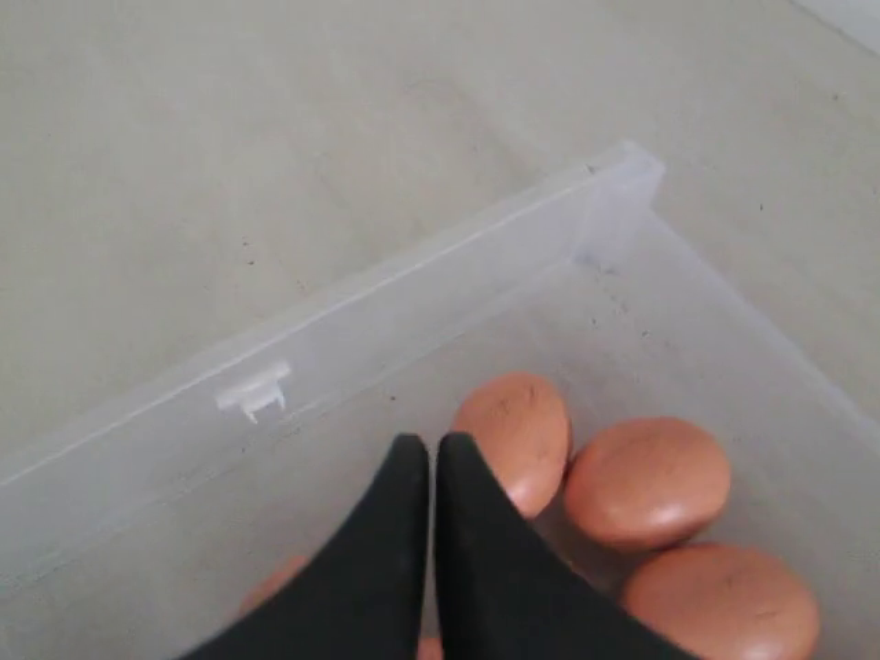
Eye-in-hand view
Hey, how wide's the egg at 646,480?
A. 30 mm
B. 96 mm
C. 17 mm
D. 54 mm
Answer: D
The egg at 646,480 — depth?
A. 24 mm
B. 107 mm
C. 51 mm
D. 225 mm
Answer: D
